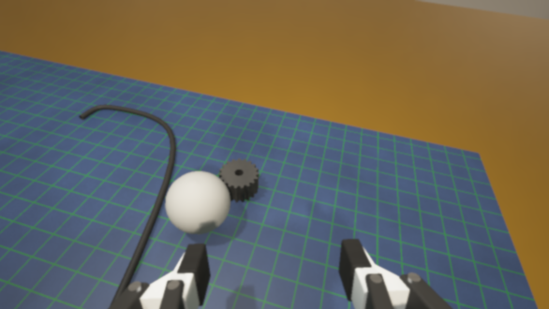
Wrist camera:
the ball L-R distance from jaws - 4.6 cm to the left.
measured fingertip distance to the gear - 7.7 cm.
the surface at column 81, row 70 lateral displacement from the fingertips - 23.5 cm to the left.
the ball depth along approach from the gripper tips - 3.6 cm.
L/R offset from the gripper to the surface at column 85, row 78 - 22.2 cm to the left.
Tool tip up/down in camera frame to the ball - Up.
